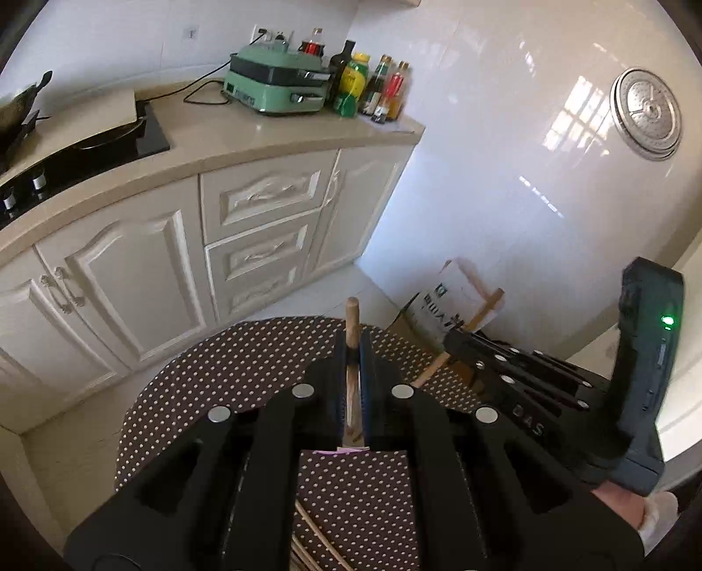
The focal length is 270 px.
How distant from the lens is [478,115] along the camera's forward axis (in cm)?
74.3

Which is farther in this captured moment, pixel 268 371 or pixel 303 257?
pixel 303 257

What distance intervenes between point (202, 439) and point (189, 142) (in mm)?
611

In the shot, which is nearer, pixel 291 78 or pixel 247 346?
pixel 247 346

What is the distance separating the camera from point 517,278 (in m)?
0.871

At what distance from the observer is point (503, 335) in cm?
99.1

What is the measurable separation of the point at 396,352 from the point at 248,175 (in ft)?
1.607

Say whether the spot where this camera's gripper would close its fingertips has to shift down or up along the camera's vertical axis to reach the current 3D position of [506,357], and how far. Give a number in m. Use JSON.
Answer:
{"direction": "down", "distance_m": 0.020}

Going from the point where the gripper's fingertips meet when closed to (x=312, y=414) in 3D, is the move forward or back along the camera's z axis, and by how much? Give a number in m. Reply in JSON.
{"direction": "back", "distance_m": 0.060}

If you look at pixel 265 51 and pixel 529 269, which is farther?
pixel 529 269

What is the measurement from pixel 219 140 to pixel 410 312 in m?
0.913

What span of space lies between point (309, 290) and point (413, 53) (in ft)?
3.762

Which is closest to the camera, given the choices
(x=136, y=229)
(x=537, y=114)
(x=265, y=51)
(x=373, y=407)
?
(x=373, y=407)

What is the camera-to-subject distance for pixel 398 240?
121.6 centimetres

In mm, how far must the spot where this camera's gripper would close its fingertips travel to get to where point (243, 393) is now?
242

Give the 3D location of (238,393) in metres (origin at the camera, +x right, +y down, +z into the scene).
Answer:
(-0.142, 0.151, 0.292)

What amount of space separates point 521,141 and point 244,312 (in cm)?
118.3

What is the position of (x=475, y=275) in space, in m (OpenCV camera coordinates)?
(0.487, 0.013, 0.997)

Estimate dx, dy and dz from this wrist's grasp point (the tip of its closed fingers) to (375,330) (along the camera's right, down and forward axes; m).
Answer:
(0.036, 0.055, 0.286)

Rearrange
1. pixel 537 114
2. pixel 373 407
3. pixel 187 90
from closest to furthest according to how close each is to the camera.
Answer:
pixel 373 407
pixel 537 114
pixel 187 90

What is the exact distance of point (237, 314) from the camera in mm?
981

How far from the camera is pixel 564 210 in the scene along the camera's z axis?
663 mm

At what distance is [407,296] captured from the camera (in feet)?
4.260

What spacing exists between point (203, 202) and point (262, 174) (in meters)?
0.157

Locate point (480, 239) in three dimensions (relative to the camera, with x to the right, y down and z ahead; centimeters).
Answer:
(47.8, -12.2, 93.0)

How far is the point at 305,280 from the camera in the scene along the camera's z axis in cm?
120.2

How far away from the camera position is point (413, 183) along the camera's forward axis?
1.046 meters
